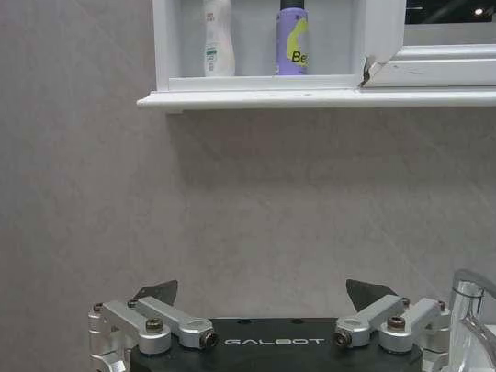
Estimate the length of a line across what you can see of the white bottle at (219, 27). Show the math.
Actual size ≈ 3.7 cm
Opposite edges: (205, 28), (231, 27)
Size in pixels = √((231 − 205)² + (28 − 27)²) = 26 px
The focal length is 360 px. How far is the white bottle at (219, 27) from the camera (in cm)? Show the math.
Depth = focal length × actual size ÷ size in pixels = 360 × 3.7 ÷ 26 = 51.2 cm
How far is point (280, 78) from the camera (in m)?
0.485
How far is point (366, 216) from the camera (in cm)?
61.1
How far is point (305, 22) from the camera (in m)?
0.504
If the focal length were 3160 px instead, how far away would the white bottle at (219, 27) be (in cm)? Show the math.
Depth = focal length × actual size ÷ size in pixels = 3160 × 3.7 ÷ 26 = 449.7 cm
